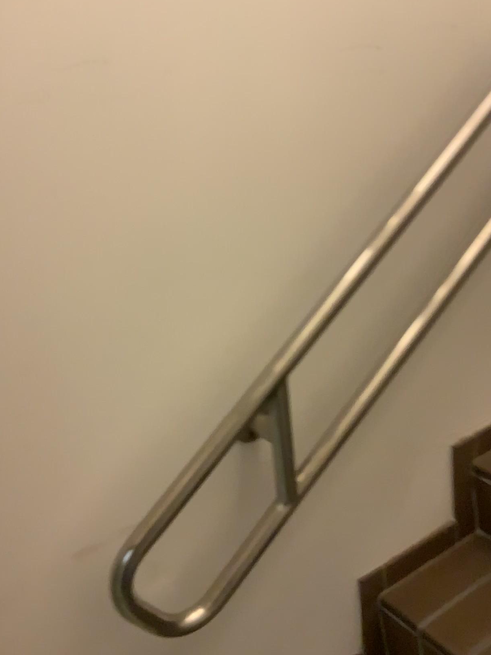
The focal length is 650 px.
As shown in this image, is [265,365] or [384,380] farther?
[384,380]

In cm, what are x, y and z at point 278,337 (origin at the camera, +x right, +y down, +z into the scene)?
(5, 2, 103)

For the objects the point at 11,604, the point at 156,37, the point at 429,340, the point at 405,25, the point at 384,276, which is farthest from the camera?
the point at 429,340

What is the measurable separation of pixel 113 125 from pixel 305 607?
917mm

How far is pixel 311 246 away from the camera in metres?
1.02

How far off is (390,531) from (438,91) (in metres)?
0.83

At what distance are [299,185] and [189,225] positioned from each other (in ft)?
0.64

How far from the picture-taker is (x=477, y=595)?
4.13ft

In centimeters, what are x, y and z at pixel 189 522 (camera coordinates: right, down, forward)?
(-9, 30, 102)

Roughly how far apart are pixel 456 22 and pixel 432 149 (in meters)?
0.21

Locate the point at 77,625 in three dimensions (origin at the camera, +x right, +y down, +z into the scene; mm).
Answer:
(-242, 431, 946)

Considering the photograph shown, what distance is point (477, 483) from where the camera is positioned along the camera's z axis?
53.2 inches

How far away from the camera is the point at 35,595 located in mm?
895

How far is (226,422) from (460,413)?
0.65m

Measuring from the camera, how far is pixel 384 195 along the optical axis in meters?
1.09

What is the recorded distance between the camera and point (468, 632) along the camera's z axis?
1.19 meters

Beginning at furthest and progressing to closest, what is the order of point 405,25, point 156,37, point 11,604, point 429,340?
point 429,340
point 405,25
point 11,604
point 156,37

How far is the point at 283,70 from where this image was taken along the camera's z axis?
0.92 m

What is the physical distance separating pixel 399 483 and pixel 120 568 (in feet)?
1.92

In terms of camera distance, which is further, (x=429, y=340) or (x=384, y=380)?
(x=429, y=340)

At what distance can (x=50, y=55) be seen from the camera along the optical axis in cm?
74

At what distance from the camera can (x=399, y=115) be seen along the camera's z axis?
1067 millimetres

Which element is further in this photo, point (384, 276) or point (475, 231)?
point (475, 231)
